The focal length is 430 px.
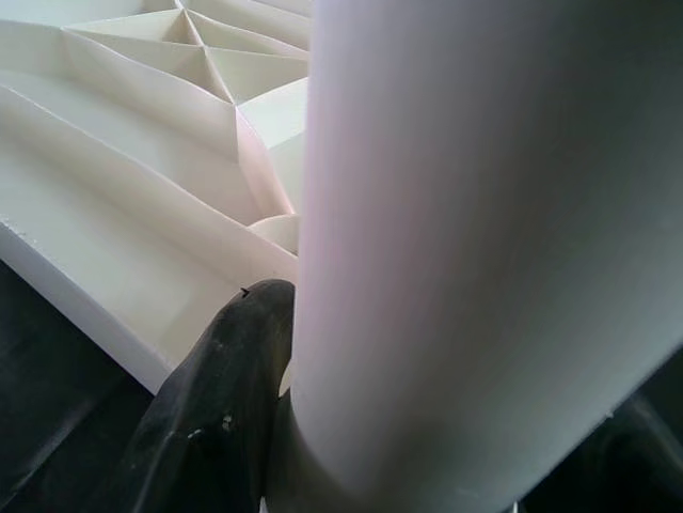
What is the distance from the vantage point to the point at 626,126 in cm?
3.9

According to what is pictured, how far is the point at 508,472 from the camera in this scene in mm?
57

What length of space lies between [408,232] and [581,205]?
17mm

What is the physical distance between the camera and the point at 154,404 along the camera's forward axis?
0.199ft

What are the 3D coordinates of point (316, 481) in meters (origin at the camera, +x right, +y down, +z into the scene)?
(-0.004, 0.033, 0.062)

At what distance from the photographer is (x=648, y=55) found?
1.44 inches

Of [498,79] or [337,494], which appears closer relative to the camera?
[498,79]

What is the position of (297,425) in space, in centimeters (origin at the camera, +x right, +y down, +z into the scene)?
(-0.6, 2.5, 6.3)

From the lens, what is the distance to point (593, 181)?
0.136 ft

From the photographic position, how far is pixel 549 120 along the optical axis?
4.0cm

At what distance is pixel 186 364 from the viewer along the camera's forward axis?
64 mm

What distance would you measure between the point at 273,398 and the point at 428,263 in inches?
1.41

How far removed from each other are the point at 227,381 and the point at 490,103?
48mm

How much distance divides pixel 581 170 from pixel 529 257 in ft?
0.033

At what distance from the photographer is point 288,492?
2.63 inches

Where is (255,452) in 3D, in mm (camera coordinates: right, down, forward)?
(-12, 29, 62)

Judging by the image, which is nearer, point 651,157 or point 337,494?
point 651,157

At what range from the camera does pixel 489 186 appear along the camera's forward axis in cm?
4.3

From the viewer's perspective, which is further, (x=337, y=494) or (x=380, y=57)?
(x=337, y=494)
